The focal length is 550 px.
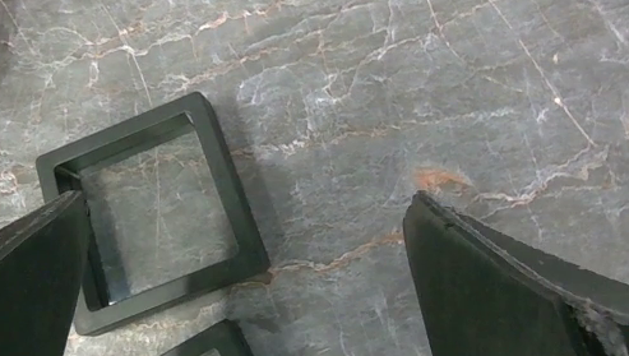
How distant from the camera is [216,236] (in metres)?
0.207

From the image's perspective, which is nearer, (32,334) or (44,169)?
(32,334)

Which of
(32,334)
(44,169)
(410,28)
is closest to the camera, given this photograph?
(32,334)

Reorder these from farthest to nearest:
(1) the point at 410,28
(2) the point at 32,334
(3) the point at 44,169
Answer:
1. (1) the point at 410,28
2. (3) the point at 44,169
3. (2) the point at 32,334

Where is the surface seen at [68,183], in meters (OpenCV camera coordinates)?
(-0.095, 0.002, 0.205)

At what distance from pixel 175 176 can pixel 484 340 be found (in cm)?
14.1

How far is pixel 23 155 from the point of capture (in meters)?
0.221

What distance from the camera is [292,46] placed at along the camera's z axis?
0.222m

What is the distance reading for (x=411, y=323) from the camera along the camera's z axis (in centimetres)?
19.7

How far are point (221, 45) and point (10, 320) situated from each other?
153 millimetres

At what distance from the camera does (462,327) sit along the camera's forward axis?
0.116 metres

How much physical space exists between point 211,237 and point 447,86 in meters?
0.106

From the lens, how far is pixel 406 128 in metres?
0.212

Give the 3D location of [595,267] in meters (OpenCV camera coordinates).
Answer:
(0.092, 0.029, 0.197)

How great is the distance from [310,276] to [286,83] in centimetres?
7.5

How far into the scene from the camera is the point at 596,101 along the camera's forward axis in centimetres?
20.9

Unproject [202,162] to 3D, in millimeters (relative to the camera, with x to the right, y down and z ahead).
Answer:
(-45, -6, 214)

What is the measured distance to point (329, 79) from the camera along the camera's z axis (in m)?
0.218

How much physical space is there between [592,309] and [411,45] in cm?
15.7

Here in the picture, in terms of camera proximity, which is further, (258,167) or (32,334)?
(258,167)

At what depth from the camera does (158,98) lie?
8.73 inches

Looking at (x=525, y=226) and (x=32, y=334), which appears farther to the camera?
(x=525, y=226)

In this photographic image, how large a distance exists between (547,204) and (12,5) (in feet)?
0.789
